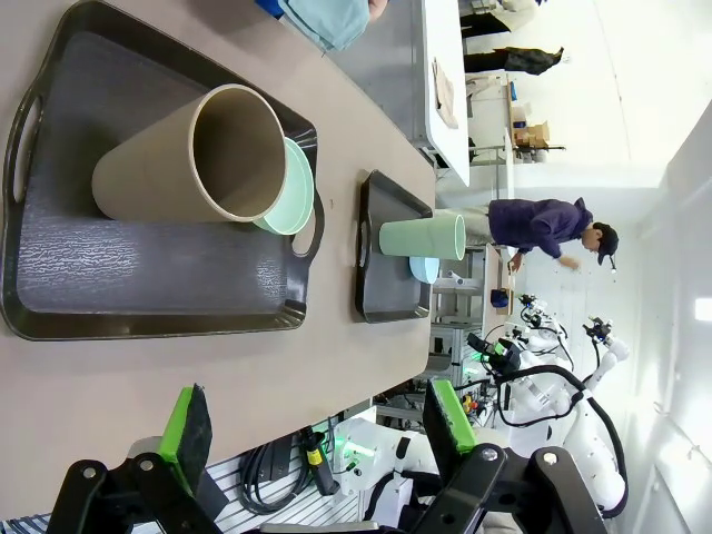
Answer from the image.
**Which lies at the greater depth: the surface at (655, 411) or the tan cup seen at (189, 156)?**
the surface at (655, 411)

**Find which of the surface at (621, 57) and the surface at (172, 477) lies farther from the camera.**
the surface at (621, 57)

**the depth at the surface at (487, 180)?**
393 centimeters

